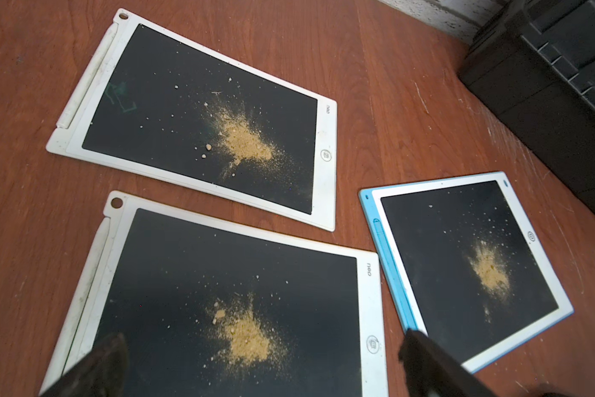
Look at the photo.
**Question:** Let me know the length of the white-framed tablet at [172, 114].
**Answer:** 9.9 in.

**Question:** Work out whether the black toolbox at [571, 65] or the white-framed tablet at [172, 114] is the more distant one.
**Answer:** The black toolbox.

